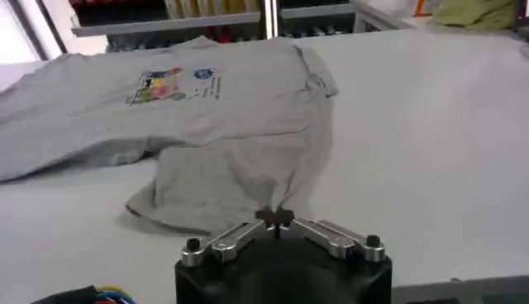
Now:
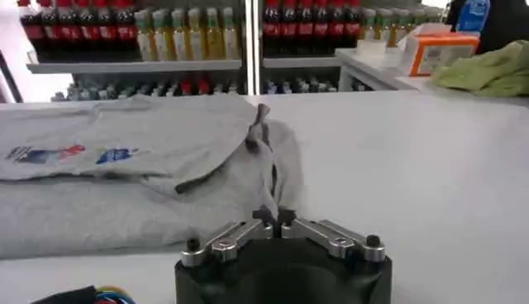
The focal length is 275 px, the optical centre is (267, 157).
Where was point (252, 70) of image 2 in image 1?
[271, 22]
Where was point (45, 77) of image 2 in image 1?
[85, 40]
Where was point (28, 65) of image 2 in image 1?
[72, 29]
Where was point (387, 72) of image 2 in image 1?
[395, 14]
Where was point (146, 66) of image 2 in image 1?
[173, 23]
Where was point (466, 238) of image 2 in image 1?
[408, 118]
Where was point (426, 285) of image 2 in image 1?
[374, 138]
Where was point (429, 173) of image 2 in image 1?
[399, 86]
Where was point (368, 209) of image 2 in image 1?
[348, 106]
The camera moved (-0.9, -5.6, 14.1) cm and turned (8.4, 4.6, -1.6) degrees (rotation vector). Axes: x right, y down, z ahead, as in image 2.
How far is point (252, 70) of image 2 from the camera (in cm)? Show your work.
Match in image 1: (271, 22)
Lens distortion: small
Corrected for the turn = (271, 22) rotated by (-8.4, -4.6, 1.6) degrees = (252, 69)
Parallax in y = 69 − 70 = -1 px, too small to triangulate
Depth by eye ≈ 112.5 cm
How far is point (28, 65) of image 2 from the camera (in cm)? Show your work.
Match in image 1: (72, 29)
Lens distortion: small
Corrected for the turn = (72, 29) rotated by (-8.4, -4.6, 1.6) degrees = (53, 64)
Parallax in x = 53 − 28 = 25 px
Pixels from centre = 53 − 267 = -214 px
Depth = (focal length × move right − pixels from centre × move ahead) ÷ parallax = (275 × (-0.9) − (-214) × 14.1) ÷ 25 = (-247.5 − (-3017.4)) ÷ 25 = 2769.9 ÷ 25 = 110.8 cm
